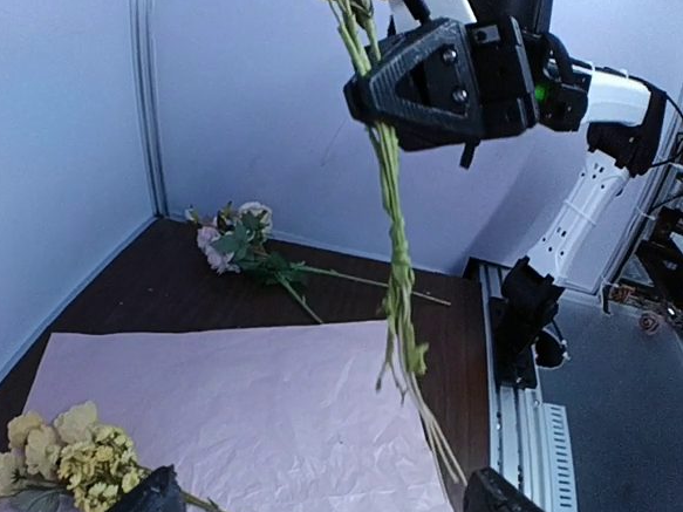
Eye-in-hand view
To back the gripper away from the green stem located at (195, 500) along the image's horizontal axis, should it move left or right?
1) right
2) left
1
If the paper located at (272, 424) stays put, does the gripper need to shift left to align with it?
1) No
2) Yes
2
